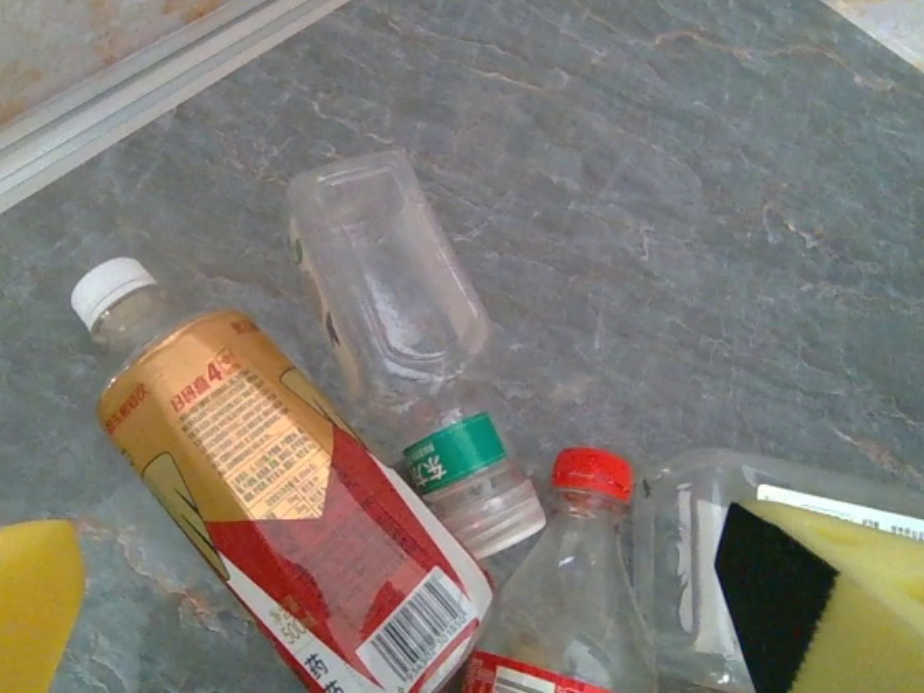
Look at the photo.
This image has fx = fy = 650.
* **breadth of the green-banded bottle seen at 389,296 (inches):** 2.4
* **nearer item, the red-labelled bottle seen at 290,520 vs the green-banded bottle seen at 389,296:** red-labelled bottle
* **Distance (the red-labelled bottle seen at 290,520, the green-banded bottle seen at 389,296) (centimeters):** 9.0
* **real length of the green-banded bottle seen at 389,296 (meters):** 0.161
